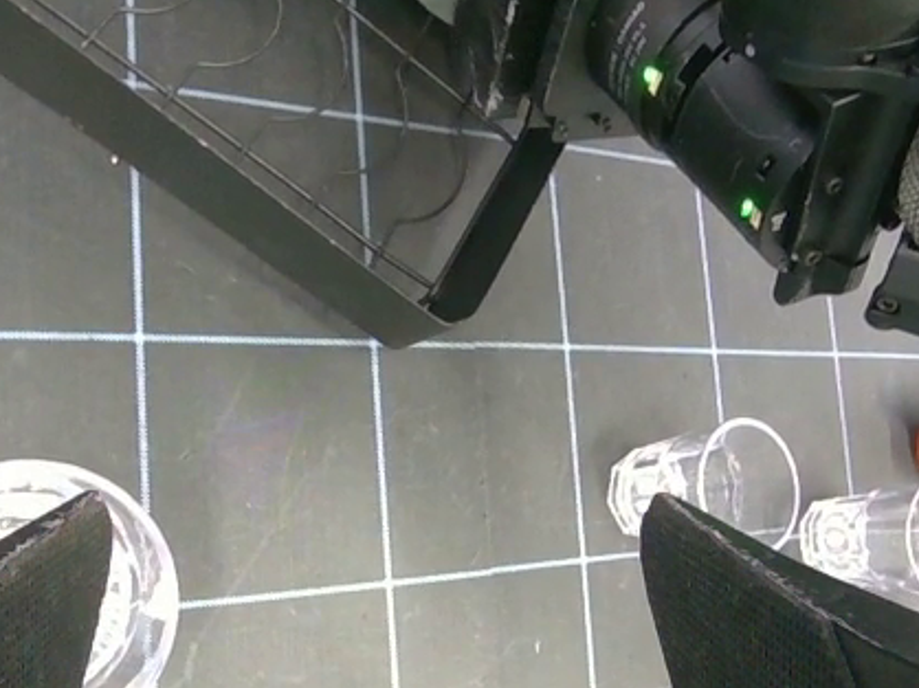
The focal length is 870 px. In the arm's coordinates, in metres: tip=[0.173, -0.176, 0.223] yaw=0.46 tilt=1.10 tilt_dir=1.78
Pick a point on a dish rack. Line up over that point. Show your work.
Dish rack: at (231, 36)
Spot straight below the gripper: (142, 548)
Error right in the picture: about 0.026 m
Error up in the picture: about 0.225 m
Picture right, in the arm's axes = (cos(yaw), sin(yaw)) = (cos(0.46), sin(0.46)) = (0.896, 0.444)
Picture up, in the arm's axes = (-sin(yaw), cos(yaw)) = (-0.444, 0.896)
Move = error right * picture right + error up * picture up = 0.026 * (0.896, 0.444) + 0.225 * (-0.444, 0.896) = (-0.077, 0.213) m
New position = tip + move = (0.173, -0.176) + (-0.077, 0.213) = (0.096, 0.037) m
Distance to move = sqrt((-0.077)^2 + 0.213^2) = 0.226 m
Lined up already (within 0.02 m)? 0.226 >= 0.02, so no
